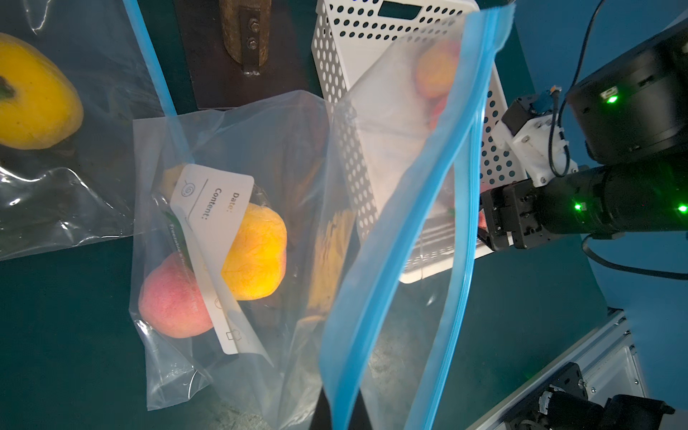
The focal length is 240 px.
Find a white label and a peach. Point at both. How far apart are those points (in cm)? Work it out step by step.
White label: at (209, 202), depth ≈ 18.5 cm
Peach: at (173, 309), depth ≈ 20.2 cm
Offset in the image plane ≈ 9.1 cm
Depth offset = 20.2 - 18.5 = 1.7 cm
Straight-line distance = √(offset in the image plane² + depth offset²) = √(9.1² + 1.7²) = 9.3 cm
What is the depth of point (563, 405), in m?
0.37
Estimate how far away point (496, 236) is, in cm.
26.3
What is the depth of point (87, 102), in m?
0.23
